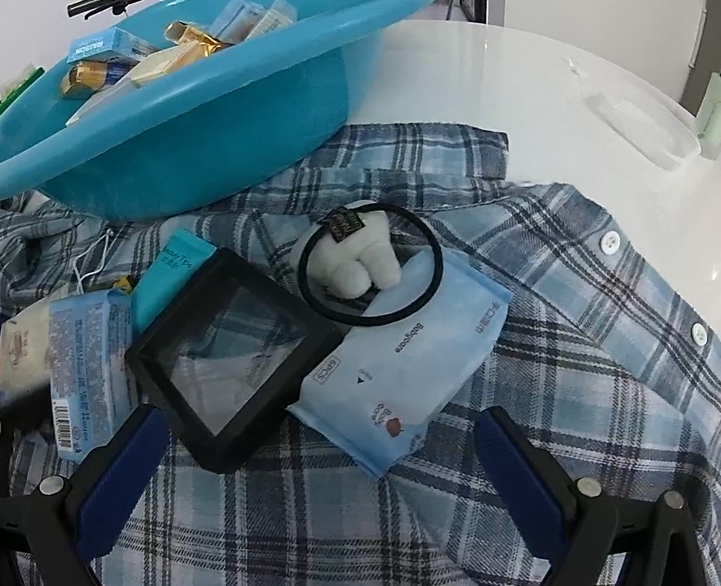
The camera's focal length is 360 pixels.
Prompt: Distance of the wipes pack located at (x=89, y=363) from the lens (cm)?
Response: 11.8 cm

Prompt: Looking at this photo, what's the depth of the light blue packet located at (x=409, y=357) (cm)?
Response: 12.0 cm

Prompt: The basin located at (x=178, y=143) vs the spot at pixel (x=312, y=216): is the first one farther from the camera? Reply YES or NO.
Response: NO

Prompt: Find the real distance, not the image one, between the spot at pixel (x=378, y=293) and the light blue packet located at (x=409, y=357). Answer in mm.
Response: 26 mm

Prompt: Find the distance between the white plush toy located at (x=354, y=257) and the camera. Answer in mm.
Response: 140 mm

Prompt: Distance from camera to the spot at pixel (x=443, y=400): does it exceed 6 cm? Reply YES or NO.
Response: YES

